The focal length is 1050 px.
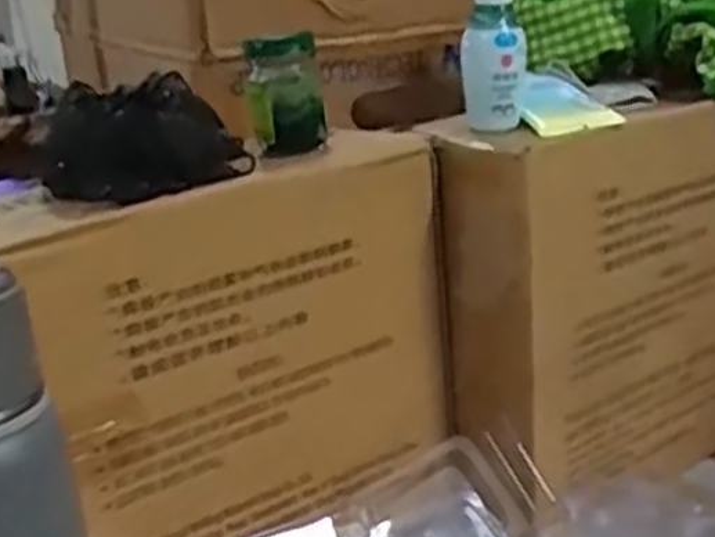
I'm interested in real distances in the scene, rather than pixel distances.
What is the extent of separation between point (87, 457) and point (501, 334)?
0.26 m

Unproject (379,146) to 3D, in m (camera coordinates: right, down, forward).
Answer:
(0.014, -0.075, 0.652)

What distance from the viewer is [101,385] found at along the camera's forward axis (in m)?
0.53

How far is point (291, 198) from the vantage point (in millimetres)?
585

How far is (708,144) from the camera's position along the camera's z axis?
713 mm

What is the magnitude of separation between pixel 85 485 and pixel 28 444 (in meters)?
0.12

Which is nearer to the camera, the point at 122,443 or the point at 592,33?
the point at 122,443

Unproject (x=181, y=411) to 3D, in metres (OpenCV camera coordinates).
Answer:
(-0.095, 0.078, 0.566)

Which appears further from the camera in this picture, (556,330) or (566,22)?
(566,22)

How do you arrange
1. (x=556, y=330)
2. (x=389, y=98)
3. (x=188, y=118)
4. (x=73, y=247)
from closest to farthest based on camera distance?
1. (x=73, y=247)
2. (x=188, y=118)
3. (x=556, y=330)
4. (x=389, y=98)

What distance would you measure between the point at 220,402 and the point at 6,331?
18.8 centimetres

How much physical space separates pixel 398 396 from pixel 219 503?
0.448 feet

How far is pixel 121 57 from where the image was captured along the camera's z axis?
102.3 centimetres

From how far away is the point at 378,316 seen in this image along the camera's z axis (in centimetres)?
63.8

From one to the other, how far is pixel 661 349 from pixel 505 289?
15.9cm

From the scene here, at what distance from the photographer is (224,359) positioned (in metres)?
0.58

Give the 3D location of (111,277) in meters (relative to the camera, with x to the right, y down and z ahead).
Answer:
(-0.123, 0.005, 0.525)

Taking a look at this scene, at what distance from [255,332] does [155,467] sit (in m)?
0.09

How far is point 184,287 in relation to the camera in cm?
55.0

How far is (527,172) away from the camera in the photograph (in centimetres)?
60.5

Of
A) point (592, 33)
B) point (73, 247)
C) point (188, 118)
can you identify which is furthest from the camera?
point (592, 33)

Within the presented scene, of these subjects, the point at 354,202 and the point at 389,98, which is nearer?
the point at 354,202

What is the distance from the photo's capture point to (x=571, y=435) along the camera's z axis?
2.239 ft
